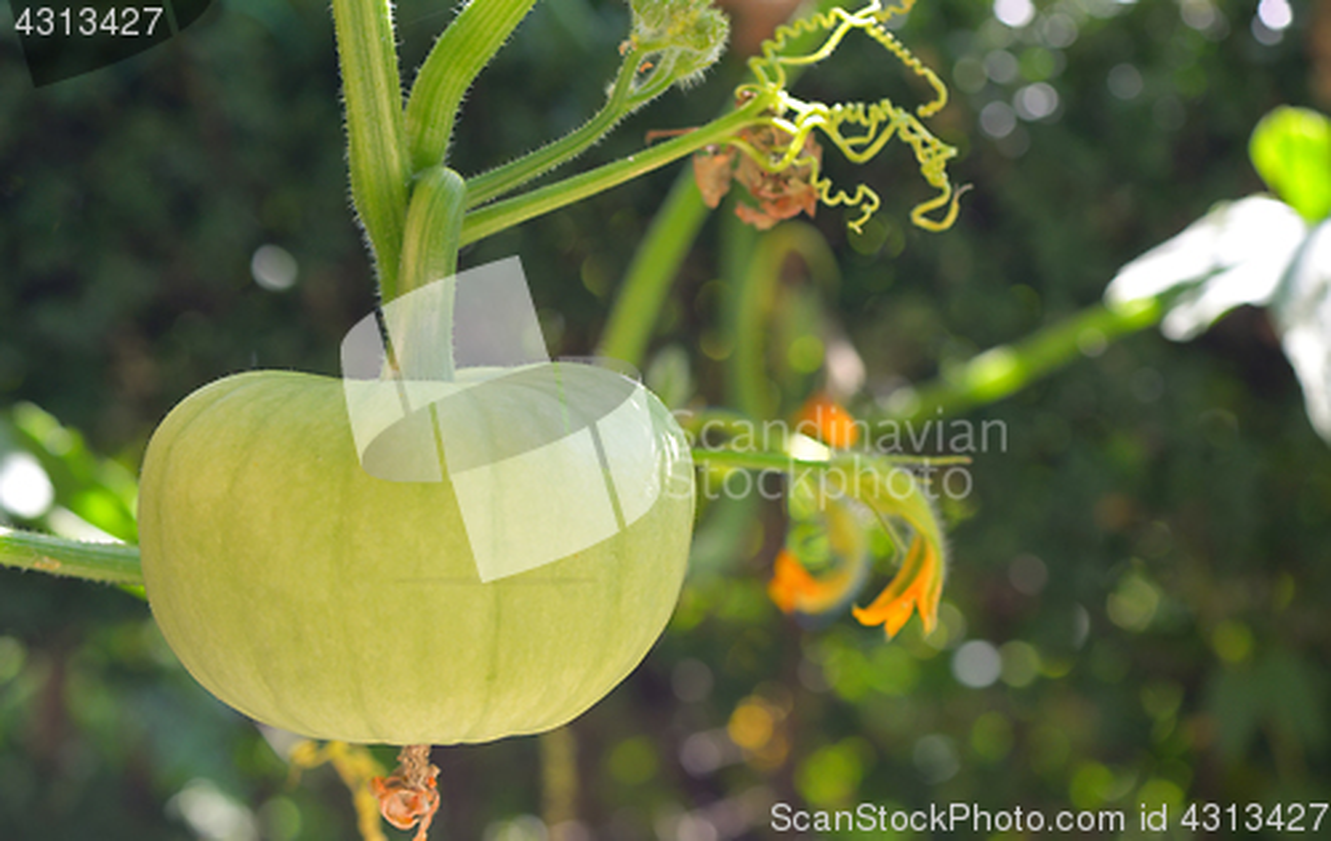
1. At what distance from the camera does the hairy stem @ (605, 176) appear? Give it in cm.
49 cm
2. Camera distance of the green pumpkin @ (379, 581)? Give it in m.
0.45 m
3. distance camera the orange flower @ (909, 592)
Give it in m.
0.58 m
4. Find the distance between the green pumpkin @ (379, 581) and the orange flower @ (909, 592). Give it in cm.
21 cm
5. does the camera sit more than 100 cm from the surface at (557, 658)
no
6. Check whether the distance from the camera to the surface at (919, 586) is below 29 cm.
no
